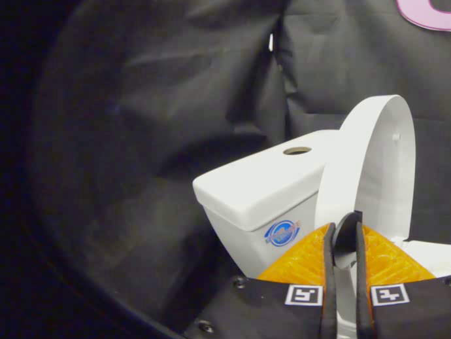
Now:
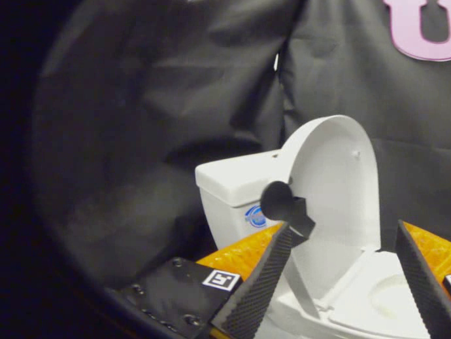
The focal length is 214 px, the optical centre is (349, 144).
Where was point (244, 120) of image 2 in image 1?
[242, 111]
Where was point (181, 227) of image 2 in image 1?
[192, 246]
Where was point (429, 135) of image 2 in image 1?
[448, 111]
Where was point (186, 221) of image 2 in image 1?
[196, 239]
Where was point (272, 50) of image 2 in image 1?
[265, 29]
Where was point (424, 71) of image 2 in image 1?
[437, 41]
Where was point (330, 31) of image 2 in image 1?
[328, 5]
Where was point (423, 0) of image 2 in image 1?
out of view
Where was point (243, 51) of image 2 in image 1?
[232, 33]
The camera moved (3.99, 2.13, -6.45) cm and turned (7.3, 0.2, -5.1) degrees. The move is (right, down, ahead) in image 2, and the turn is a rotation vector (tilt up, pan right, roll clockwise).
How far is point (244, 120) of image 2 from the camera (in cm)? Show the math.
Match in image 1: (242, 111)
Lens distortion: too large to triangulate
Depth by eye ≈ 49.4 cm
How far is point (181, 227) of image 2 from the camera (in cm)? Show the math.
Match in image 1: (192, 246)
Lens distortion: too large to triangulate
Depth by eye ≈ 29.5 cm
